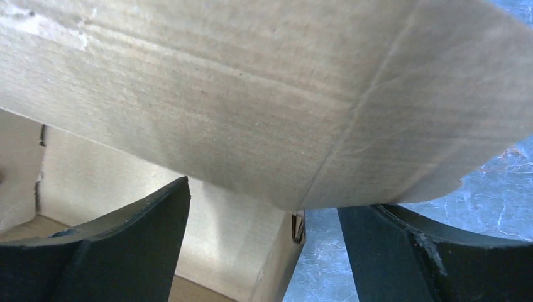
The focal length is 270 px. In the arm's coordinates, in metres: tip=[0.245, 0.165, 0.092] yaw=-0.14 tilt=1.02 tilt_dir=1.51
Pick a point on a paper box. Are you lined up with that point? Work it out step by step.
Paper box: pixel (71, 185)
Spot straight below the gripper: (262, 182)
Gap right in the picture ≈ -0.135 m
Gap up in the picture ≈ -0.002 m
Picture right, in the arm's axes = (cos(yaw), sin(yaw)) = (cos(-0.14), sin(-0.14)) = (0.990, -0.140)
Picture up, in the arm's axes = (-sin(yaw), cos(yaw)) = (0.140, 0.990)
Move = gap right * picture right + gap up * picture up = -0.135 * (0.990, -0.140) + (-0.002) * (0.140, 0.990) = (-0.134, 0.017) m
Target = tip + move = (0.245, 0.165) + (-0.134, 0.017) = (0.111, 0.182) m
Length of the move = sqrt((-0.134)^2 + 0.017^2) = 0.135 m
Lined up (within 0.02 m)? 0.135 >= 0.02, so no
